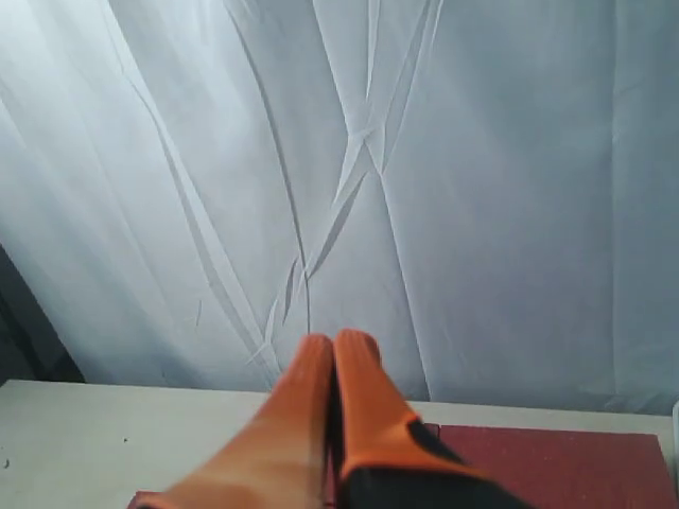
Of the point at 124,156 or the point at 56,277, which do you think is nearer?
the point at 124,156

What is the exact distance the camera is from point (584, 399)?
70.6 centimetres

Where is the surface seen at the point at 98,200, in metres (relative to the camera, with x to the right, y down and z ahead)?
(-0.370, -0.049, 0.814)

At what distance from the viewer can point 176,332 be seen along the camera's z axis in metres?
0.910

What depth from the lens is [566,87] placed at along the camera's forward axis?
0.519 metres

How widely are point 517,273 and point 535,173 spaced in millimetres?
133

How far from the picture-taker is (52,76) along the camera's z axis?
2.374 ft

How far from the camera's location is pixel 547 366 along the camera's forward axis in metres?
0.698

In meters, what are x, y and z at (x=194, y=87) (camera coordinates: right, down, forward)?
(-0.180, -0.183, 0.662)

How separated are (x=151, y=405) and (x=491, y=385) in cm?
56.6

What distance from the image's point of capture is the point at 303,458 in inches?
2.73

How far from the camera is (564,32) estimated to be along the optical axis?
0.493m

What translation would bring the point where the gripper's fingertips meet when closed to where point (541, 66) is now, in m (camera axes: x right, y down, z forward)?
(0.200, -0.195, 0.396)

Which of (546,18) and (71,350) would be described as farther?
(71,350)

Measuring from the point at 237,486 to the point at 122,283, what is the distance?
0.905m

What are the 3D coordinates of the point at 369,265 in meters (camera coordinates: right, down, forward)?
(0.044, 0.045, 0.710)

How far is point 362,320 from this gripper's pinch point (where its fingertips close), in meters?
0.651

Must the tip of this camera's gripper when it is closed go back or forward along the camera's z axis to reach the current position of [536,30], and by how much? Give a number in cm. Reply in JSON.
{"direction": "forward", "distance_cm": 38.1}

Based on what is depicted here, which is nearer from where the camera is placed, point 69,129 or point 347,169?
point 347,169

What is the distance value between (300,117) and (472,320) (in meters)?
0.349

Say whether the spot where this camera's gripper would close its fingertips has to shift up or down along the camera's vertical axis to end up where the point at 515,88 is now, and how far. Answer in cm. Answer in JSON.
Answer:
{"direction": "up", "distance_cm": 17.9}

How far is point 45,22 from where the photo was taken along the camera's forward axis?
68.3 centimetres

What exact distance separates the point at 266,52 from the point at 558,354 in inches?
20.67

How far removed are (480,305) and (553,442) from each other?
0.578ft

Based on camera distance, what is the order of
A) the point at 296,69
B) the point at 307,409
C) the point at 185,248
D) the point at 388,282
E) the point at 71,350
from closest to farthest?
the point at 307,409 < the point at 296,69 < the point at 388,282 < the point at 185,248 < the point at 71,350

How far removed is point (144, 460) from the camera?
2.597ft

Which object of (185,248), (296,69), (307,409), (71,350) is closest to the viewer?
(307,409)
